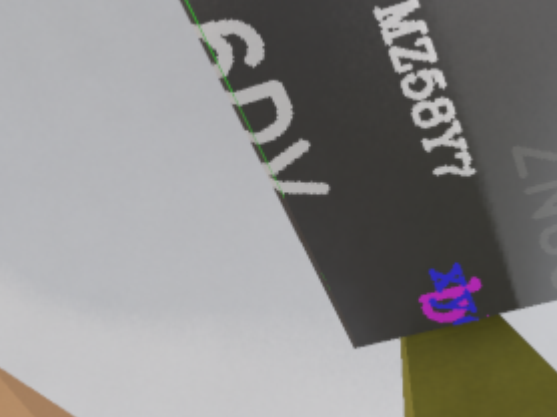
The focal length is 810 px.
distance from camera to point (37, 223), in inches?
About 4.4 inches.
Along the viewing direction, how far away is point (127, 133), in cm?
About 10.1 centimetres.
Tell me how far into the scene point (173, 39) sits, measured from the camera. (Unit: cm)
About 9.3 centimetres.
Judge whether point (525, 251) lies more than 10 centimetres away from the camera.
Nope.
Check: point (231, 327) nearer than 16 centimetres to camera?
Yep.
